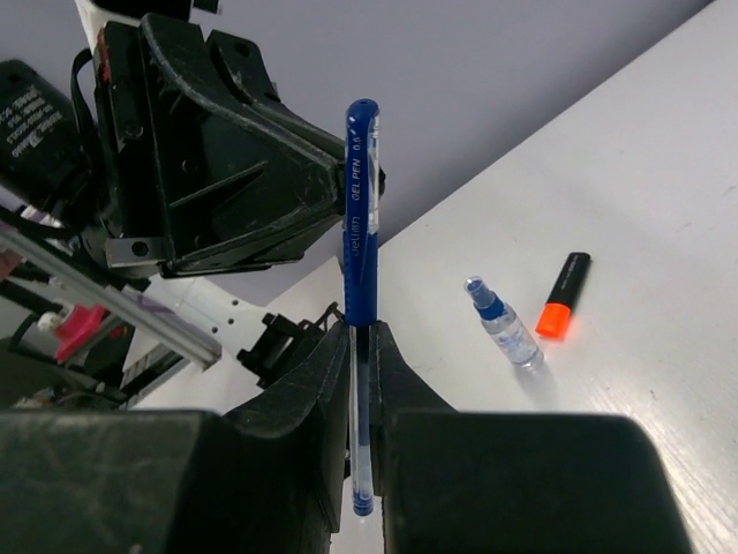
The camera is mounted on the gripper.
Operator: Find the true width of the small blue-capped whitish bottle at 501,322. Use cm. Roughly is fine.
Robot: roughly 3 cm
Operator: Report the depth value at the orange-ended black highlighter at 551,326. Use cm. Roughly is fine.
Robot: roughly 45 cm
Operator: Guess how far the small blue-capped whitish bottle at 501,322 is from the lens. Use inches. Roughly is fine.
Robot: roughly 16 in
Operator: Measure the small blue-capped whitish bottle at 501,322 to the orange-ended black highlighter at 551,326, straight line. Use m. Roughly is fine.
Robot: roughly 0.08 m
